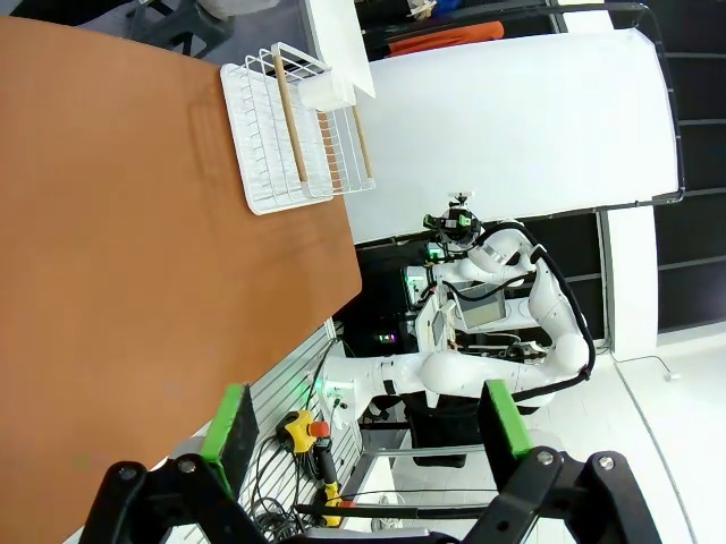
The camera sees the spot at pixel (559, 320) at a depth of 91cm.
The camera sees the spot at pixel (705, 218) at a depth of 304cm.
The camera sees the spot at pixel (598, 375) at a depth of 349cm.
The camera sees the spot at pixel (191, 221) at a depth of 60cm.
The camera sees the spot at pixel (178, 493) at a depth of 9cm.
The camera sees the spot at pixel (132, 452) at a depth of 42cm.
